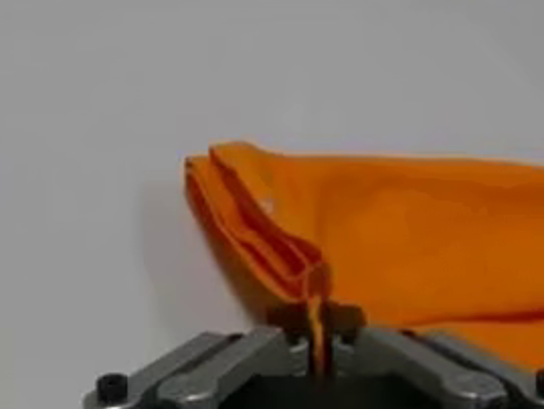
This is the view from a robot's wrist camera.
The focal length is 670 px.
- Going by depth from the camera, is the spot at 21,233 the nearer one relative to the spot at 518,124? Answer yes or no.
- Yes
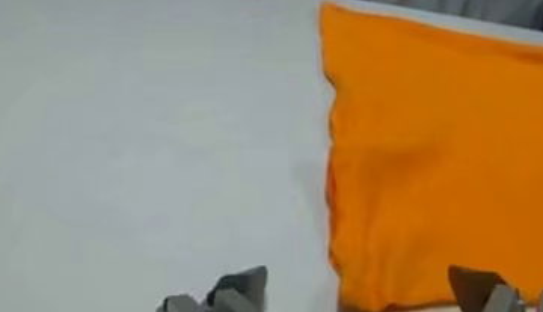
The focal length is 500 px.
- Going by depth from the camera, is the spot at 86,247 the nearer one relative to the spot at 174,98? Answer yes or no.
- Yes
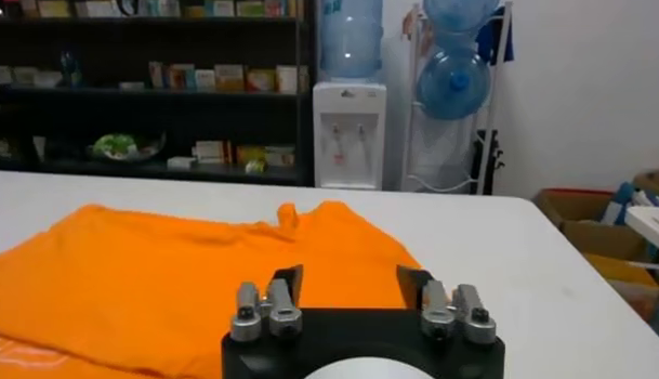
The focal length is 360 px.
- Going by depth from the camera, is the spot at 412,90 the nearer one relative to the spot at 524,316? Answer yes or no.
- No
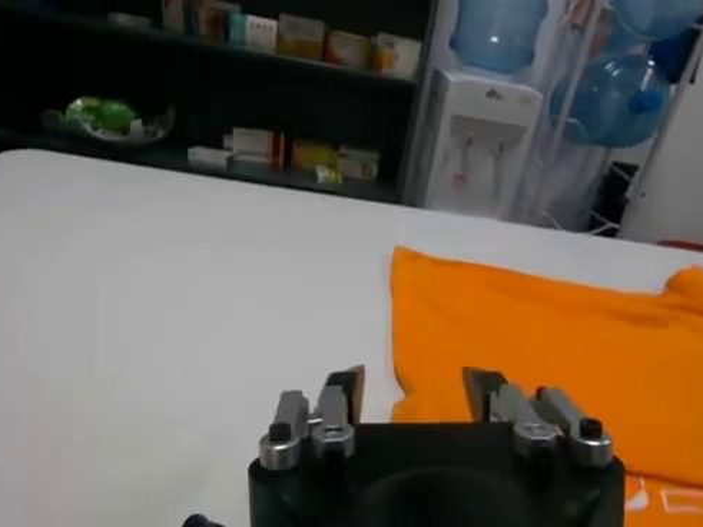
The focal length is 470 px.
- Going by depth from the camera, is the spot at 546,80 the nearer one relative to the spot at 643,224? Answer yes or no.
- Yes
